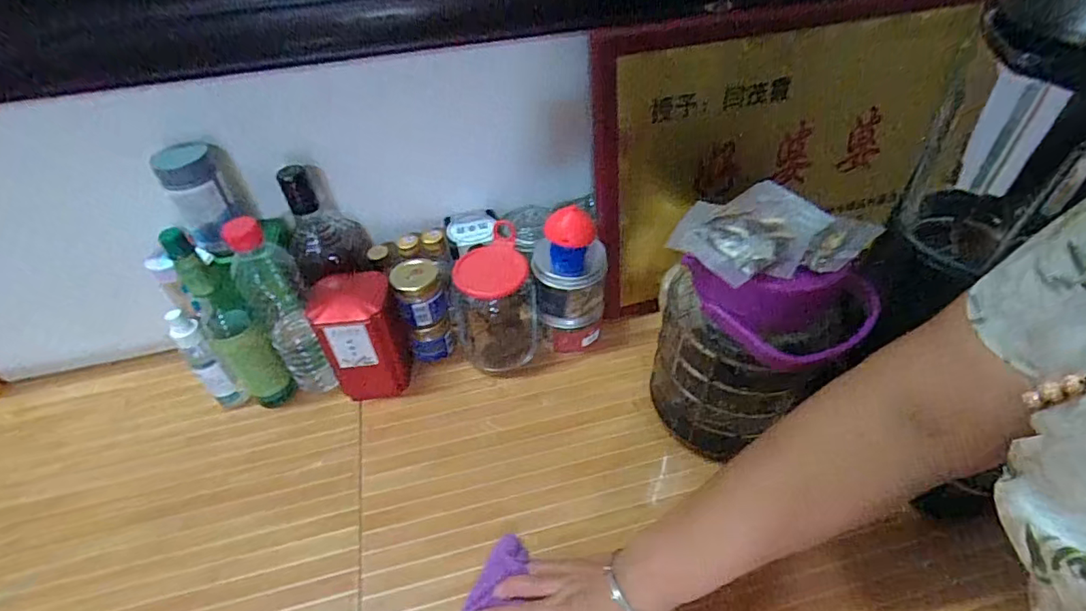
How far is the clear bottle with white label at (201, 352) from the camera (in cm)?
58.9
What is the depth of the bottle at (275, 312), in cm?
57.6
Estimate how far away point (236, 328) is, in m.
0.54
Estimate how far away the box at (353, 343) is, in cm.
61.0
